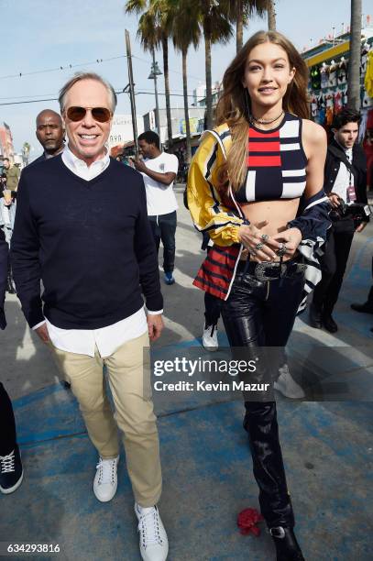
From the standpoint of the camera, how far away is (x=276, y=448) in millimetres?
1846

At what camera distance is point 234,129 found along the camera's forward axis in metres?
1.94

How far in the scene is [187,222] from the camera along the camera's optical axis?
10.4m

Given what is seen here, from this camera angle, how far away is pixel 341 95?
1334 centimetres

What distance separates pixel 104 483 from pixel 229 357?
1671 millimetres

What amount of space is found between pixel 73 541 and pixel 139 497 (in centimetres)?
39

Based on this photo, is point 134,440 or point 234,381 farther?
point 234,381

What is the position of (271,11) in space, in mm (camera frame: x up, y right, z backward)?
(8688, 2753, -12727)

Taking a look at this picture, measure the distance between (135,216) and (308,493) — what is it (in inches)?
67.1

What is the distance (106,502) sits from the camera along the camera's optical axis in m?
2.12

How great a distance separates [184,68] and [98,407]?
2742cm

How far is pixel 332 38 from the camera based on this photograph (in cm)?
1838

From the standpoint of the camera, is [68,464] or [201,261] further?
[201,261]

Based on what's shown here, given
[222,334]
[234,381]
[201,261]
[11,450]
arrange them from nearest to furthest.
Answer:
[11,450] < [234,381] < [222,334] < [201,261]

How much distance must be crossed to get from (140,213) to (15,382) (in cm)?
231

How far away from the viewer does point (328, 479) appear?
218cm

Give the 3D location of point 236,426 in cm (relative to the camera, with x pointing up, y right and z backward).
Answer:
(-97, 34, -263)

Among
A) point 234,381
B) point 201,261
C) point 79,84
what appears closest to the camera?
point 79,84

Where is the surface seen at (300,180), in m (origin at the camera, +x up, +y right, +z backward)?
(0.49, 0.55, -1.92)

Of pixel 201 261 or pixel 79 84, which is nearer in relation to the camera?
pixel 79 84

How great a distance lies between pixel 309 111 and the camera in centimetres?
212

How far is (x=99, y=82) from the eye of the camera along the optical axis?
69.1 inches

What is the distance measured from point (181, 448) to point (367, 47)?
1311 cm
